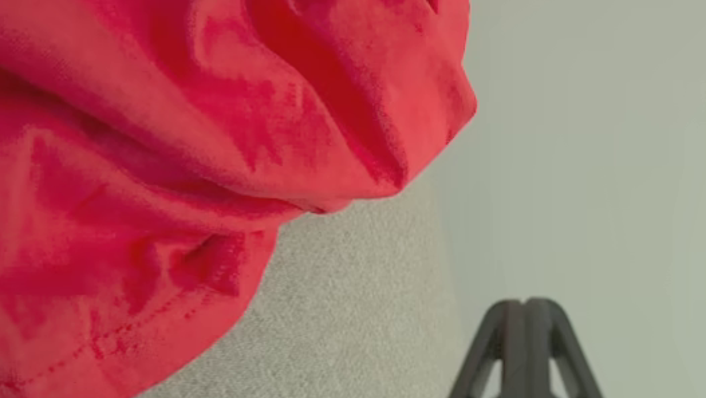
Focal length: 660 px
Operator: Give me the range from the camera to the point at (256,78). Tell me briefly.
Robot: Estimated at 17.1cm.
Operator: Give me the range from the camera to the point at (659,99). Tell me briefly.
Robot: Estimated at 66.9cm.
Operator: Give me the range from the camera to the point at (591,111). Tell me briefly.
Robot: Estimated at 70.1cm.
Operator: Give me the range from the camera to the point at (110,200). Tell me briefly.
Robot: Estimated at 14.5cm.
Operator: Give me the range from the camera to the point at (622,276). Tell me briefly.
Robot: Estimated at 76.8cm.
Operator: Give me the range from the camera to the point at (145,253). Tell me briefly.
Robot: Estimated at 15.3cm.
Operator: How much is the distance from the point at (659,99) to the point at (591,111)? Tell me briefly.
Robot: Looks like 7.4cm.
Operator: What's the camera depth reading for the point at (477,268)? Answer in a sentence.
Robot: The camera is 83.4cm from the point at (477,268).
